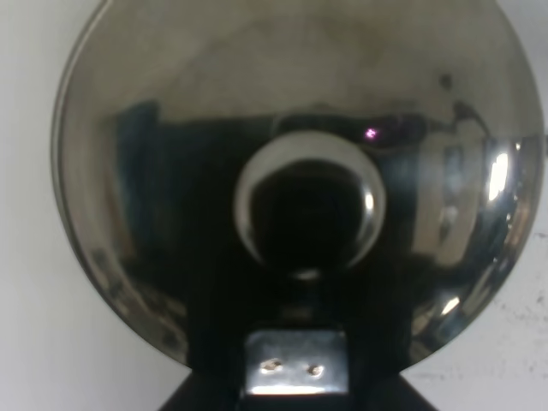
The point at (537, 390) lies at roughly 17.4 cm from the camera.
